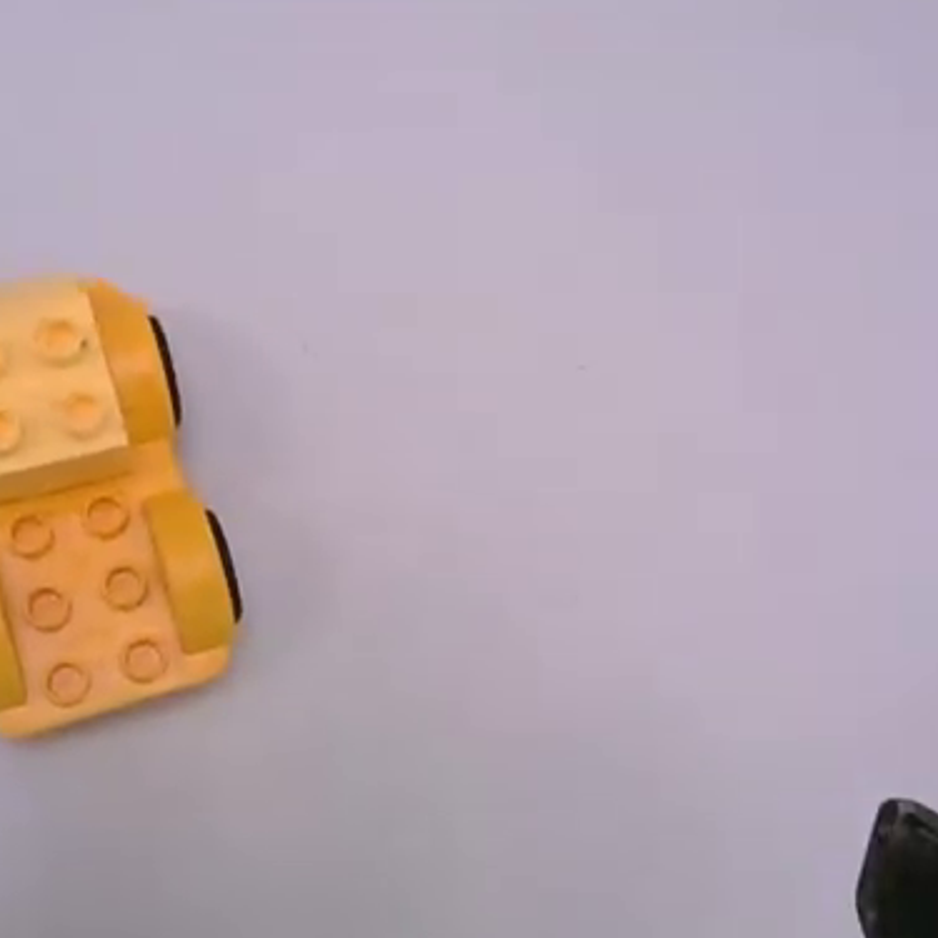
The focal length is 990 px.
<question>Does the gripper lie to the left of the pale yellow block at <36, 406>? Answer yes or no.</question>
<answer>no</answer>
<question>Is a 17 cm forward movement of the gripper going to undershoot the pale yellow block at <36, 406> with the fingertips? Answer yes or no.</question>
<answer>no</answer>
